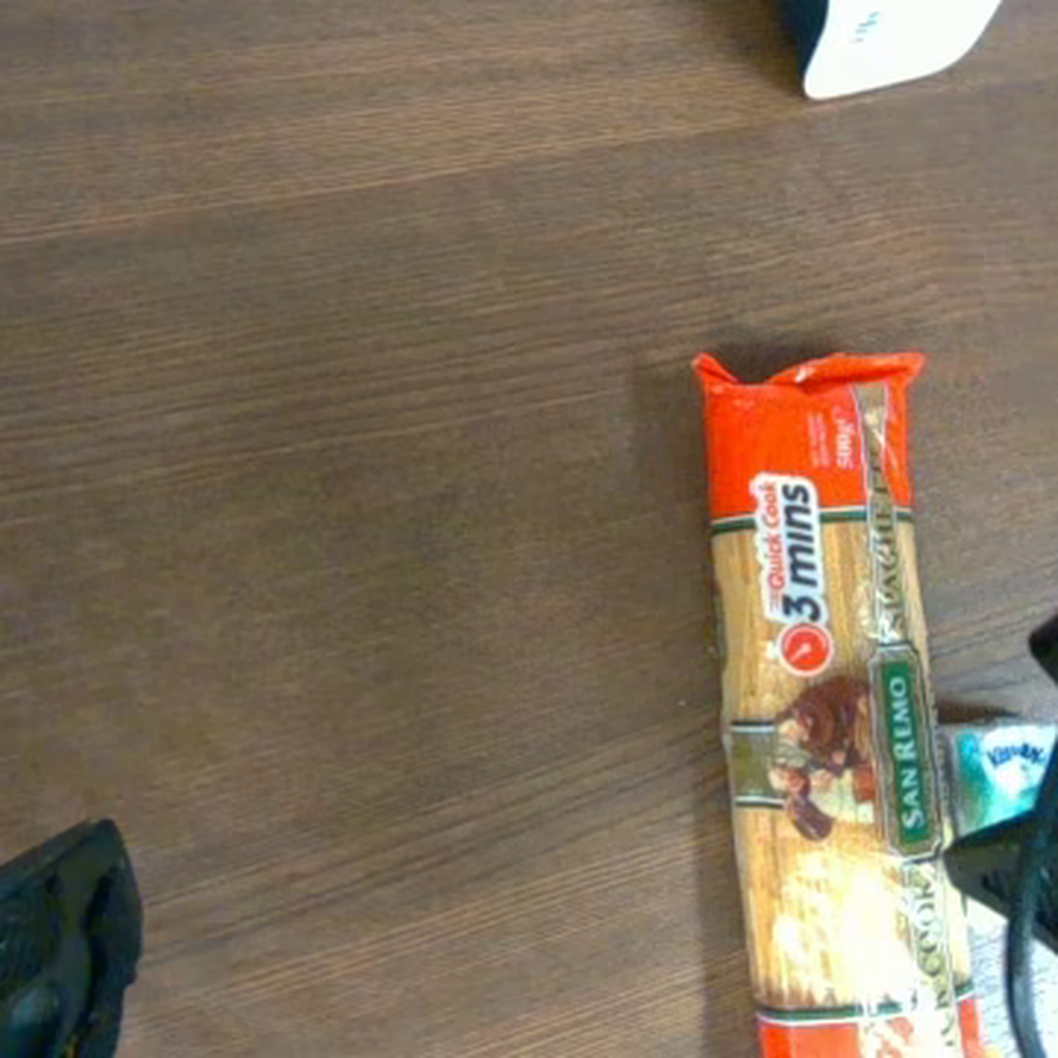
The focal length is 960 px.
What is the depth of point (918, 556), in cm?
41.1
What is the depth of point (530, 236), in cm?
39.9
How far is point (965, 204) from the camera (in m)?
0.442
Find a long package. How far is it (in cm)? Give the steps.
Location: (839, 821)
Opposite edges: (725, 715), (930, 697)
Size in the image = sqrt((930 - 725)**2 + (715 - 697)**2) = 206 px
Physical size ~ 7.9 cm
Depth = focal length * physical size / size in the image = 960 * 7.9 / 206 = 36.8 cm
